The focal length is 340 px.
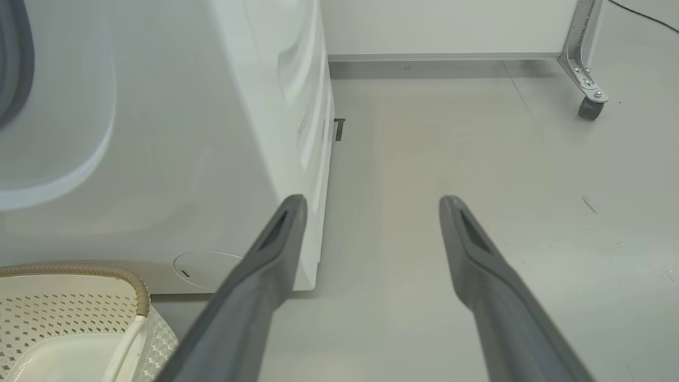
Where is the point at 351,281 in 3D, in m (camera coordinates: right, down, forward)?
(0.017, 0.127, 0.490)

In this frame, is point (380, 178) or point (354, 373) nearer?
point (354, 373)

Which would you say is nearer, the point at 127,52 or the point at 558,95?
the point at 127,52

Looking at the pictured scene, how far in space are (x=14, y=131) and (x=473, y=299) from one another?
373mm

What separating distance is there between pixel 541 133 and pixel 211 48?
687 millimetres

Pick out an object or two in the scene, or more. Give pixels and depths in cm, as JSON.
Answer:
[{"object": "basket", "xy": [55, 268], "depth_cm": 38.0}, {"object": "castor", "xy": [587, 106], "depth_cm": 67.2}, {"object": "washing machine", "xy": [192, 98], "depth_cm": 23.3}]

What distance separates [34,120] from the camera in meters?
0.275

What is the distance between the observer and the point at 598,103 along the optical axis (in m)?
0.654

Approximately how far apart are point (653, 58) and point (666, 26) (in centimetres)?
26.1

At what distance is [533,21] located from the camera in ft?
2.302

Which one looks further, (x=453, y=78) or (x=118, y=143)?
(x=453, y=78)

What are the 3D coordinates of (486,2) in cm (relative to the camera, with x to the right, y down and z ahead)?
(31.0, -40.0, 68.2)

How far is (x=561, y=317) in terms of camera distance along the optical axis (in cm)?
43.3

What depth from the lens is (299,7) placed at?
39.2cm

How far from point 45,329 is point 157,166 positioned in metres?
0.346

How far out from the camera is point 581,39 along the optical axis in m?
0.712

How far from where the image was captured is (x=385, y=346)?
42.7cm

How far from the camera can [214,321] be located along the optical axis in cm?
6.5
